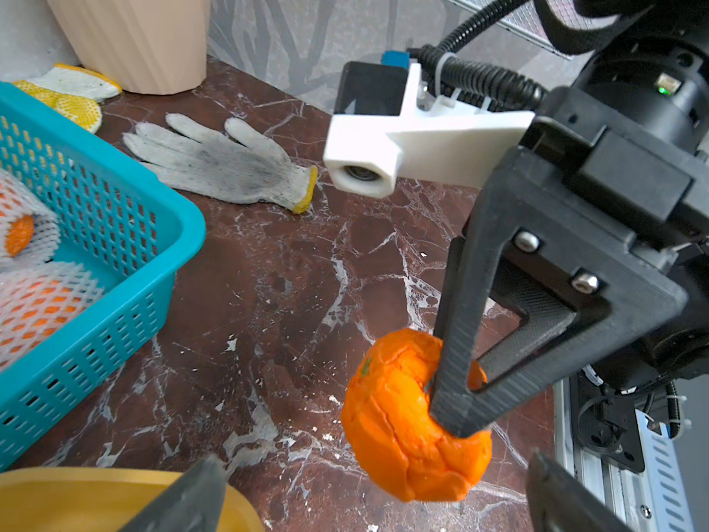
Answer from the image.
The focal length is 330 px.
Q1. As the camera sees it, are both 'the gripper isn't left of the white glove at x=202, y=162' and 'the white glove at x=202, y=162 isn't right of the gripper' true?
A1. yes

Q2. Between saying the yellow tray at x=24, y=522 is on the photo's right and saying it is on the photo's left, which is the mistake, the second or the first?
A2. the first

